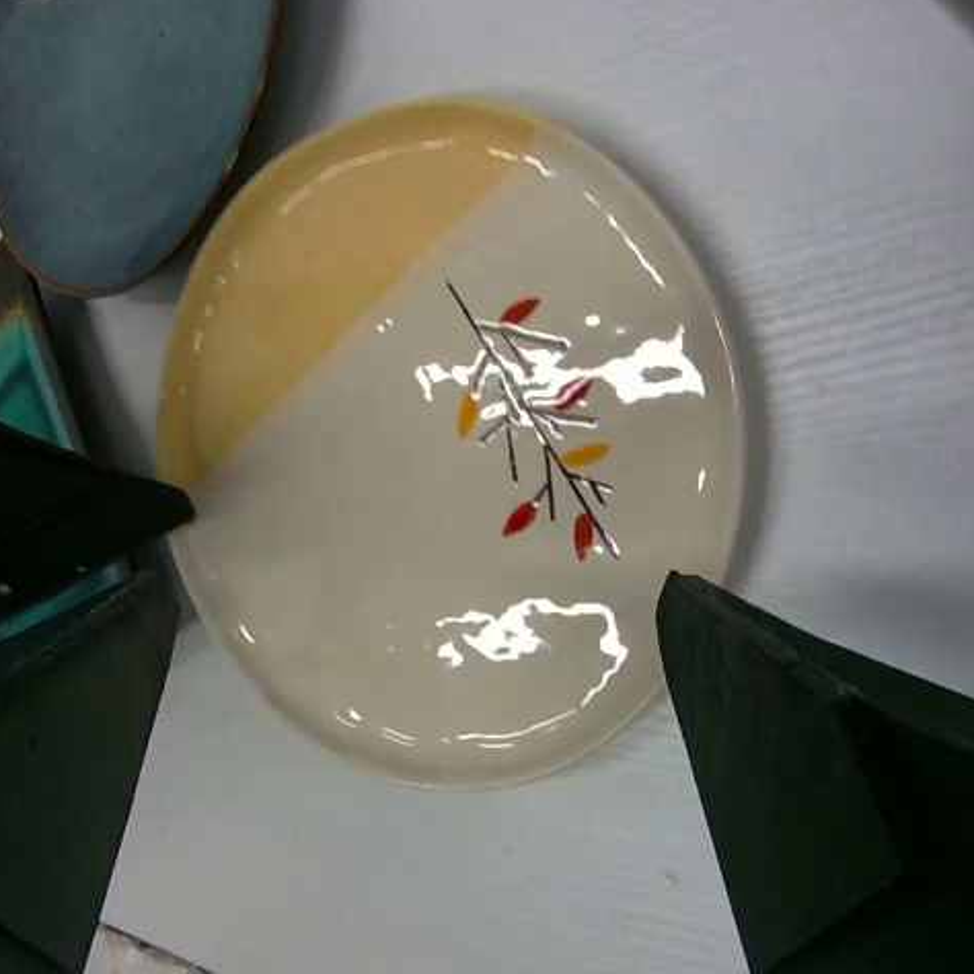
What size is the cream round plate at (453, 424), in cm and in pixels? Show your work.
Physical size ≈ 20.9 cm
Edge pixels: (392, 109), (511, 781)
Size in the image = sqrt((511 - 392)^2 + (781 - 109)^2) = 682 px
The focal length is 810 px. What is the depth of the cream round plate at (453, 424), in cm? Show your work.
Distance from the camera = focal length * physical size / size in the image = 810 * 20.9 / 682 = 24.8 cm
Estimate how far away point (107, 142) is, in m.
0.343
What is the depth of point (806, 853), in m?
0.091
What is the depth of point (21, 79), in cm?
36.5
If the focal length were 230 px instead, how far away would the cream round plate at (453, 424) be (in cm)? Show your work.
Distance from the camera = focal length * physical size / size in the image = 230 * 20.9 / 682 = 7.0 cm
